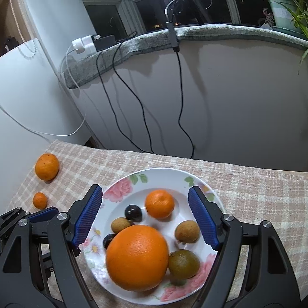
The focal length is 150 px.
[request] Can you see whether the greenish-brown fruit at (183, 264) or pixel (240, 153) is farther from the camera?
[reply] Pixel (240, 153).
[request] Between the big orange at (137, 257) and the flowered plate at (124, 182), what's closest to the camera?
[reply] The big orange is in front.
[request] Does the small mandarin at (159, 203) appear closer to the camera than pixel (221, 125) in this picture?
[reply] Yes.
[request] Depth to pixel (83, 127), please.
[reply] Its depth is about 0.586 m.
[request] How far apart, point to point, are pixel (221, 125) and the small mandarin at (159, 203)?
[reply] I get 0.298 m.
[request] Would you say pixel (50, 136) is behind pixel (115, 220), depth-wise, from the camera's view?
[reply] Yes.
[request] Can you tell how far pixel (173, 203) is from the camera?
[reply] Roughly 0.170 m.
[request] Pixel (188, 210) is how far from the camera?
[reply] Depth: 0.173 m.
